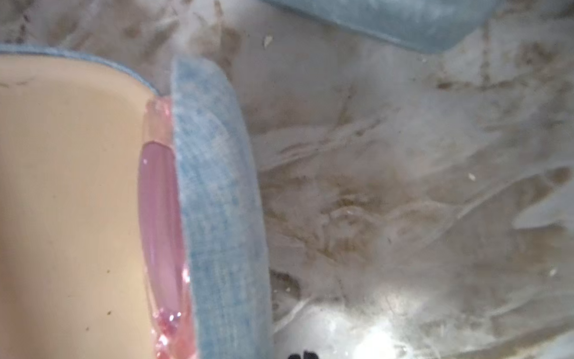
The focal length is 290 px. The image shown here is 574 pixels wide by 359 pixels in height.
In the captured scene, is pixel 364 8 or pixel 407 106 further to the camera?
pixel 407 106

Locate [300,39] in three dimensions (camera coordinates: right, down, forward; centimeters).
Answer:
(0.5, -4.0, 9.5)

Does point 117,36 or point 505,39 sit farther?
point 117,36

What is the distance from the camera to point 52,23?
0.376ft

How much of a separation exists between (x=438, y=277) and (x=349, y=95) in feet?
0.216

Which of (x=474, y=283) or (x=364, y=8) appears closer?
(x=364, y=8)

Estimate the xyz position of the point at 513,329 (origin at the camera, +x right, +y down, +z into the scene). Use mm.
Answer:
(80, 49, 96)

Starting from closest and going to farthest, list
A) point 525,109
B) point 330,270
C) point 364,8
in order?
point 364,8
point 525,109
point 330,270

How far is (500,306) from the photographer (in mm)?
95

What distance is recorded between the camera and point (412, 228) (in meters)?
0.097

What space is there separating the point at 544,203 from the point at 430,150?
3.8 cm

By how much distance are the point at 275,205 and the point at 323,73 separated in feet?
0.147

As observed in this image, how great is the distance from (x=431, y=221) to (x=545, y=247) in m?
0.035

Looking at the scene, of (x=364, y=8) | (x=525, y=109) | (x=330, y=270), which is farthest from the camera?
(x=330, y=270)

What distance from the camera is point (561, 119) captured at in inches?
3.20

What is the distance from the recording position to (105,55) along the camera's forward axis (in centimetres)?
11.2

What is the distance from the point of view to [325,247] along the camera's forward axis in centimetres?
10.6

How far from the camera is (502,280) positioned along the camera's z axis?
9.3cm

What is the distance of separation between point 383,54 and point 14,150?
0.108 meters

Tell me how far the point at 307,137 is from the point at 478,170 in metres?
0.055

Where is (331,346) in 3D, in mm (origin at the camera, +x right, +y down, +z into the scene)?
(18, 63, 114)

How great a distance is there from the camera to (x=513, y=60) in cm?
8.2

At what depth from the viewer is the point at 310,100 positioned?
98 millimetres
